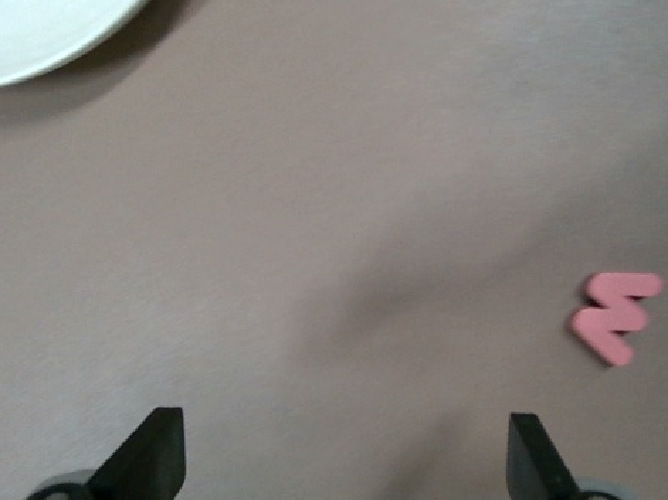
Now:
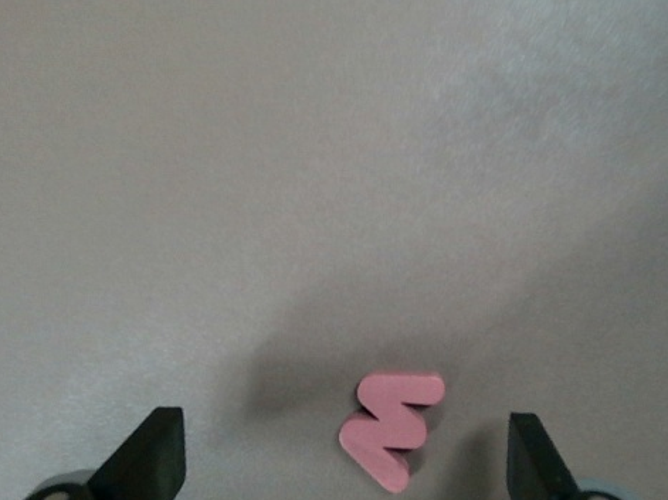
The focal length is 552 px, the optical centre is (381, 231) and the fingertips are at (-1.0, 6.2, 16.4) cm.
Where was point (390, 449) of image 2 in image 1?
[614, 332]
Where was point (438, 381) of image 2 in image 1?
[655, 278]
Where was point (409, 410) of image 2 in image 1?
[631, 301]
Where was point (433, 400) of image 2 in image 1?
[651, 292]
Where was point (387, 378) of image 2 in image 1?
[612, 276]
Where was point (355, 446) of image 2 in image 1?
[585, 331]
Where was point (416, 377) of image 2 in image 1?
[635, 275]
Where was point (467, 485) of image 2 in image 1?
out of view
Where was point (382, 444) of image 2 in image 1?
[608, 328]
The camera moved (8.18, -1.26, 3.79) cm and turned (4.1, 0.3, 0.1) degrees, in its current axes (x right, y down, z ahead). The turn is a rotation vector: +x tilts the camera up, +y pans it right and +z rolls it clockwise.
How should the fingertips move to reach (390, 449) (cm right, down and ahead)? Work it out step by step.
Match in image 1: (614, 332)
Lens distortion: small
With the camera's turn undone = (614, 332) rotated by (-4.1, -0.3, -0.1) degrees = (614, 373)
Disparity in x = 614 - 390 = 224 px
Pixels from centre = 614 - 381 = 233 px
Depth = (focal length × move right - pixels from centre × move ahead) / disparity = (552 × 8.18 - 233 × 3.79) / 224 = (4515.36 - 883.07) / 224 = 3632.29 / 224 = 16.2 cm
Right of the camera = (x - centre x) × depth / focal length = (390 - 381) × 16.2 / 552 = 0.3 cm
Down from the camera = (y - centre y) × depth / focal length = (449 - 231) × 16.2 / 552 = 6.4 cm
From the fingertips = (right, down, depth) - fingertips = (0.3, 6.4, 16.2) - (-1.0, 6.2, 16.4) = (1.3, 0.2, -0.2) cm
If I closed now, would that point be between the fingertips? yes
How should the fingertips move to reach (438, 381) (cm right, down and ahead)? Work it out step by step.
Match in image 1: (655, 278)
Lens distortion: small
With the camera's turn undone = (655, 278) rotated by (-4.1, -0.3, -0.1) degrees = (654, 317)
Disparity in x = 654 - 438 = 216 px
Pixels from centre = 654 - 381 = 273 px
Depth = (focal length × move right - pixels from centre × move ahead) / disparity = (552 × 8.18 - 273 × 3.79) / 216 = (4515.36 - 1034.67) / 216 = 3480.69 / 216 = 16.1 cm
Right of the camera = (x - centre x) × depth / focal length = (438 - 381) × 16.1 / 552 = 1.7 cm
Down from the camera = (y - centre y) × depth / focal length = (381 - 231) × 16.1 / 552 = 4.4 cm
From the fingertips = (right, down, depth) - fingertips = (1.7, 4.4, 16.1) - (-1.0, 6.2, 16.4) = (2.7, -1.8, -0.3) cm
If I closed now, would that point be between the fingertips? maybe
